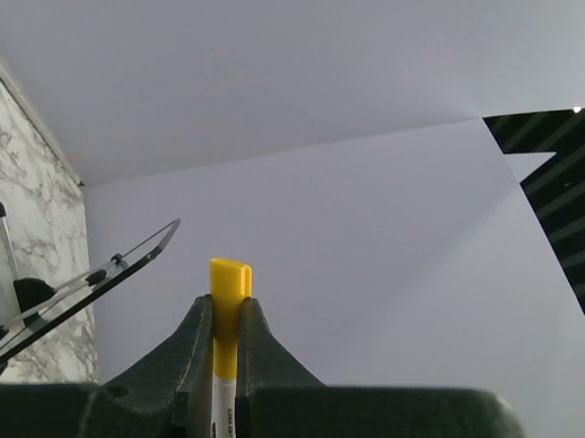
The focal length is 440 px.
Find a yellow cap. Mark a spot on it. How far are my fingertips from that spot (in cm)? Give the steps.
Where the fingertips would meet: pixel (228, 307), depth: about 14.9 cm
Yellow cap: pixel (230, 277), depth: about 14.2 cm
Ahead = object depth - fingertip depth = 14.2 - 14.9 = -0.7 cm
Right of the fingertips: about 0.1 cm
Down from the fingertips: about -1.1 cm
Total distance = sqrt(ahead^2 + right^2 + down^2) = sqrt((-0.7)^2 + 0.1^2 + (-1.1)^2) = 1.3 cm
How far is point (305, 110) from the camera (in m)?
0.873
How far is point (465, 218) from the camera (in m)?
0.926
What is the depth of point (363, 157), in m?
0.987
